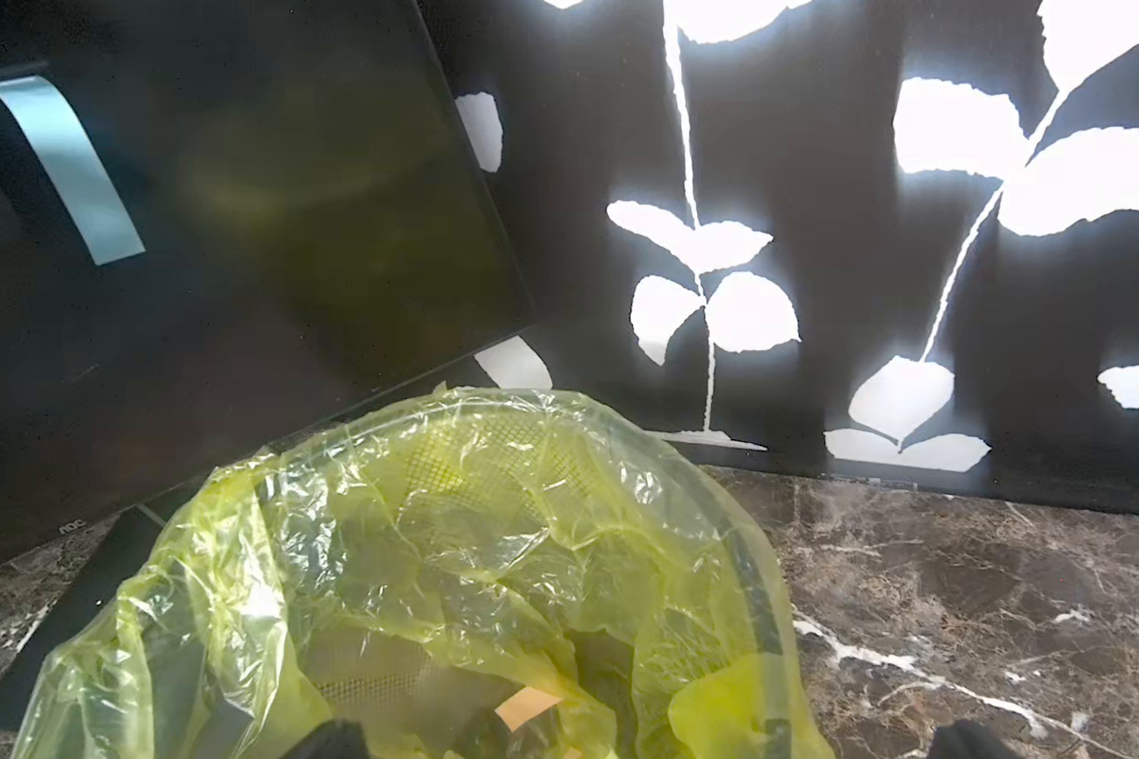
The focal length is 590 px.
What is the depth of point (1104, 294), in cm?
39.6
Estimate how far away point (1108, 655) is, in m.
0.421
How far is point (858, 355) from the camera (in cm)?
48.0
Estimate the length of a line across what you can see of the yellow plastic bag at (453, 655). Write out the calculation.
True size ≈ 24.4 cm
Edge pixels: (50, 655), (795, 655)
Size in pixels = 795 - 50 = 745 px
